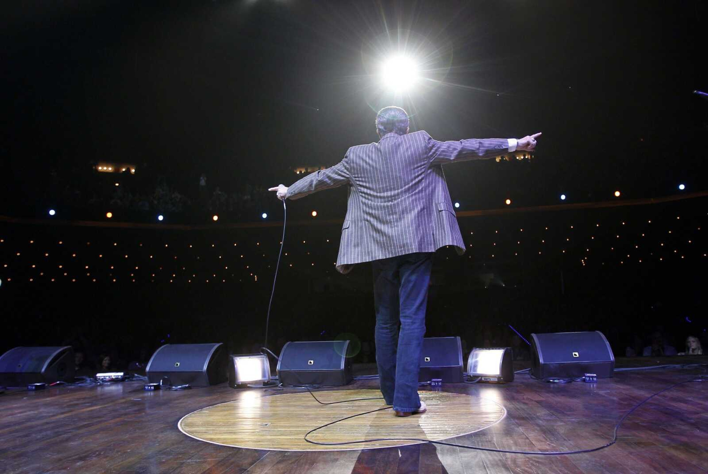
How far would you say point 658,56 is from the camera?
663cm

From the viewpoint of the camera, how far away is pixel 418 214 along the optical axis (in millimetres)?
2158

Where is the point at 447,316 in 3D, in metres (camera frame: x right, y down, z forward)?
(1.54, 1.30, 7.85)

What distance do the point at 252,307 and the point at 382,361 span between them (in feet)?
21.3

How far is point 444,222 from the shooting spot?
215 cm

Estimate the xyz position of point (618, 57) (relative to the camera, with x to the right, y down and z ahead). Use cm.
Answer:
(365, -248, 658)

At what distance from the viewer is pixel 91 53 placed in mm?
6375

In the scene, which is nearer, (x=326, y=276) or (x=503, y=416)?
(x=503, y=416)

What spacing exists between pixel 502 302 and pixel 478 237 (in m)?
1.16

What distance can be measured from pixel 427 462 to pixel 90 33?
21.4 feet

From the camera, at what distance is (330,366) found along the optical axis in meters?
3.74

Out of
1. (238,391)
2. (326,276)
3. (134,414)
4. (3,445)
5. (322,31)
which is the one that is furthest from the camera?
(326,276)

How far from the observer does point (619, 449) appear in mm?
1522

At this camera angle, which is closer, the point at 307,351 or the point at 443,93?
the point at 307,351

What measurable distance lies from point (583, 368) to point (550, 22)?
4286 millimetres

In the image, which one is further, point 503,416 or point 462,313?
point 462,313

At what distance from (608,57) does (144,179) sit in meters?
7.73

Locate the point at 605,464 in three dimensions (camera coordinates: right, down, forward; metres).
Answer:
(0.72, 0.65, 1.36)

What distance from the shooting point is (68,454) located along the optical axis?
68.0 inches

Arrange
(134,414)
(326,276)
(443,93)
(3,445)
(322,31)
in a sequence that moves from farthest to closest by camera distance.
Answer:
(326,276) → (443,93) → (322,31) → (134,414) → (3,445)

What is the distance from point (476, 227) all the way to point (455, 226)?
6088 mm

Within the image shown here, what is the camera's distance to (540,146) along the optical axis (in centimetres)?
820

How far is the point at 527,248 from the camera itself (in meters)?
8.05
